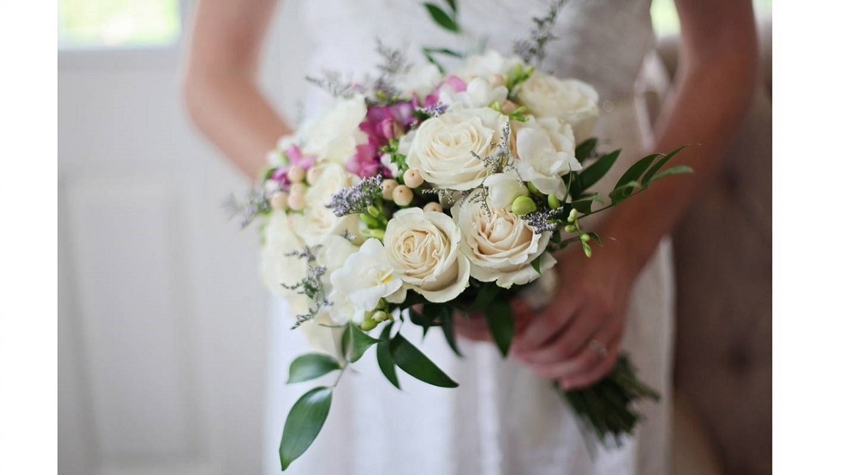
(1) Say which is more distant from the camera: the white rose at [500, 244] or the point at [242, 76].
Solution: The point at [242, 76].
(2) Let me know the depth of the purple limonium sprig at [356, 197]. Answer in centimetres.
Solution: 55.4 centimetres.
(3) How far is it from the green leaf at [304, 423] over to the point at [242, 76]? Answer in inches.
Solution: 17.7 inches.
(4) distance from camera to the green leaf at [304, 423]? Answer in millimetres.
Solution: 587 millimetres.
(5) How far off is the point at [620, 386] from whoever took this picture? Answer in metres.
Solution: 0.842 metres.
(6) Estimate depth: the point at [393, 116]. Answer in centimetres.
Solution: 61.4 centimetres.
